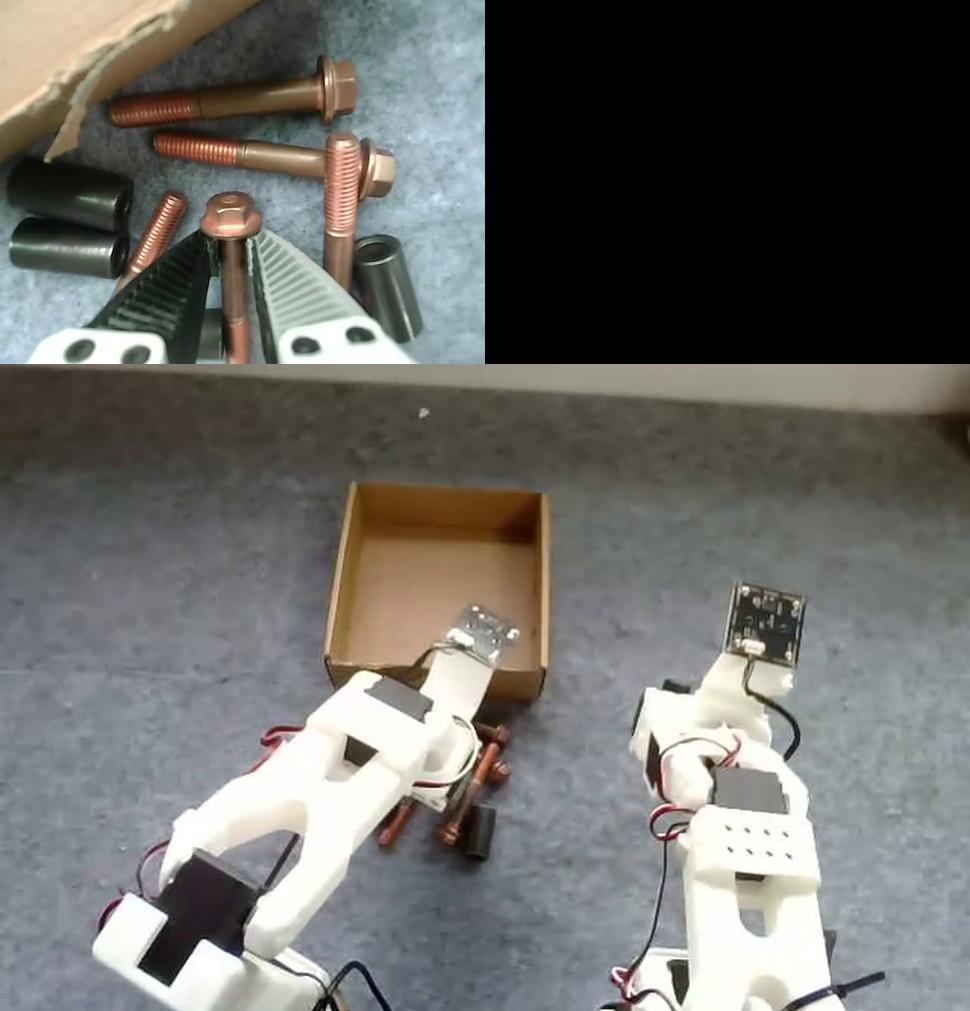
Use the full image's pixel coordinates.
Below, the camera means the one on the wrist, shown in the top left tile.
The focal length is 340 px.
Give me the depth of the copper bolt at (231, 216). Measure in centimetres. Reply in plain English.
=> I'd estimate 10.9 cm.
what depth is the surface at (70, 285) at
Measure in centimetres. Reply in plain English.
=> It's 13.5 cm away.
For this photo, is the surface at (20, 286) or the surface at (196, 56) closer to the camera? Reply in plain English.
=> Looks like the surface at (196, 56).
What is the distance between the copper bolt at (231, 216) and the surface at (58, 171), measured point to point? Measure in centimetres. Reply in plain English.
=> roughly 5.7 cm
